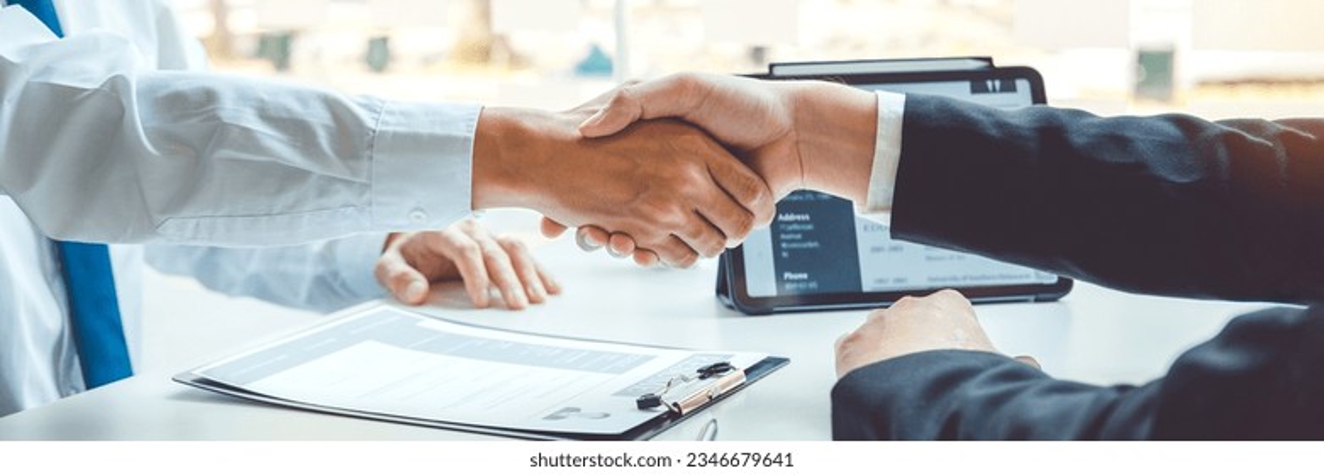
distance the tablet at pixel (867, 248) and the shirt cuff at pixel (422, 165)
(in cm) Just the number. Answer: 33
Calculate the distance from the paper form at pixel (463, 374) to the tablet case at pixel (868, 70). (in cm) Just the number. Answer: 40
Distance from camera to the shirt cuff at pixel (422, 165): does it exceed 50 centimeters? Reply YES or NO. Answer: YES.
please estimate depth for the tablet
(in cm) Just the number. Answer: 144
